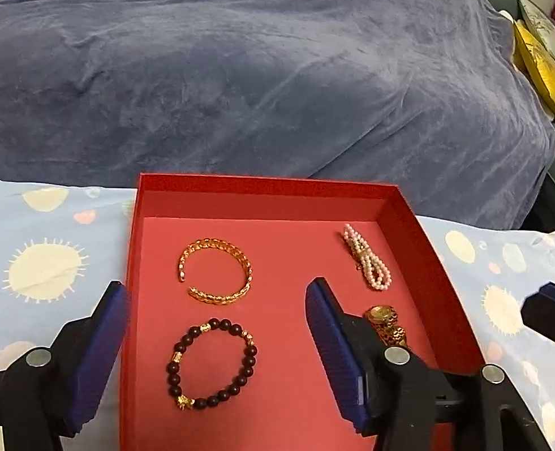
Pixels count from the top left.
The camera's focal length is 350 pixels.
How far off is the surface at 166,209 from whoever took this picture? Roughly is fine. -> It's 29 centimeters away.
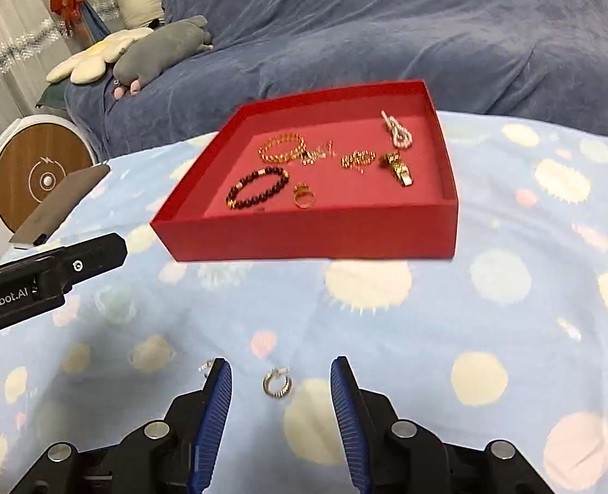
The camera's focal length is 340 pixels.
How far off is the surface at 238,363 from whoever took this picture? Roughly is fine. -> It's 21 centimeters away.
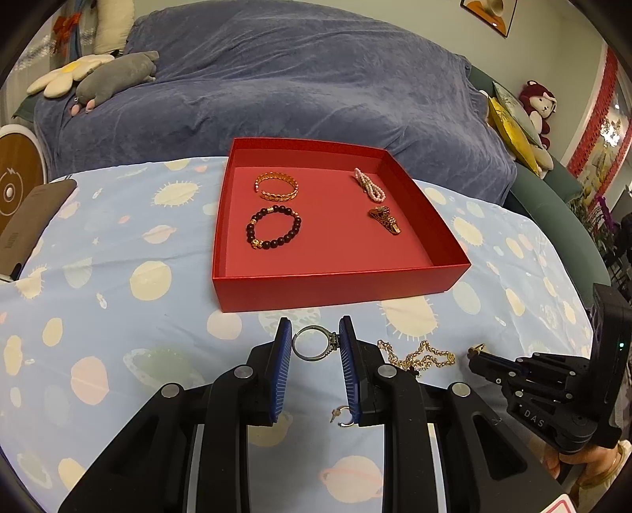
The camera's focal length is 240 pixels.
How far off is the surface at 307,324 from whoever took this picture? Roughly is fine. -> It's 20 centimeters away.
